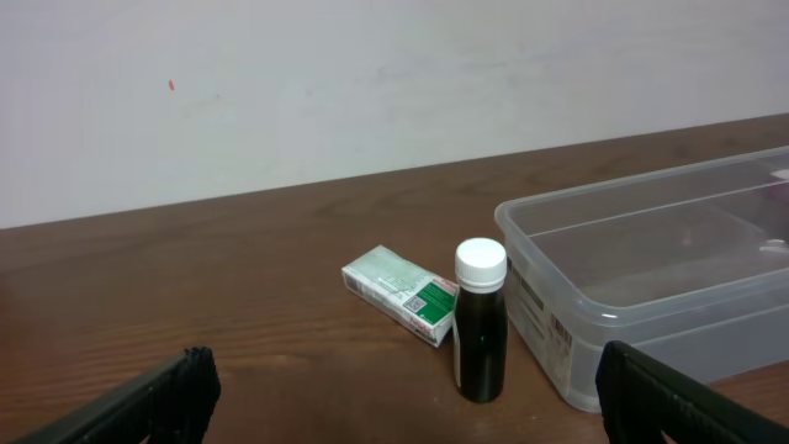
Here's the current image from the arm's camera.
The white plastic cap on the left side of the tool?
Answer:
no
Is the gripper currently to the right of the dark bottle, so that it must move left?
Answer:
no
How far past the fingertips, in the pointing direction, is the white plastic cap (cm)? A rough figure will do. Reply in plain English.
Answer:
The white plastic cap: 13 cm.
